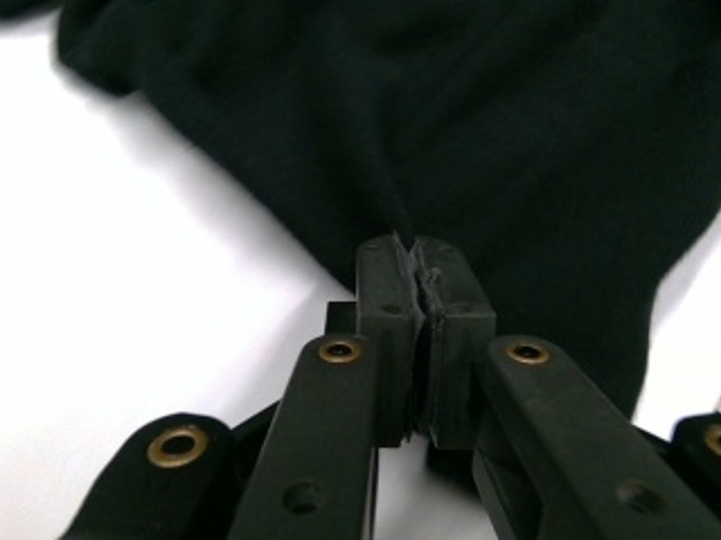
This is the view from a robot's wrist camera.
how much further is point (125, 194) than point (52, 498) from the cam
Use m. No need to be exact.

0.03

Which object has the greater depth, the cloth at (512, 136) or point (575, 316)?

cloth at (512, 136)

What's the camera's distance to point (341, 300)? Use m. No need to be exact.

0.11

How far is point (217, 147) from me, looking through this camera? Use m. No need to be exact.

0.12

